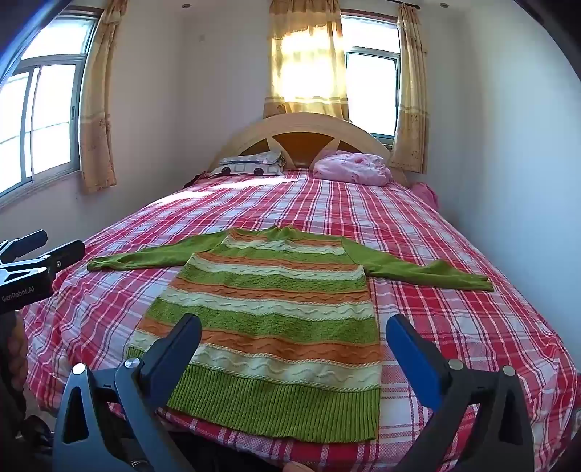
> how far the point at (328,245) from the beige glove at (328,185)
This image doesn't seem to have a beige glove in it.
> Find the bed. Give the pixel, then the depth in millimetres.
(454,309), 353 mm
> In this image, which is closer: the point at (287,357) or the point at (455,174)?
Looks like the point at (287,357).
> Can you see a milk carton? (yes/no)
No.
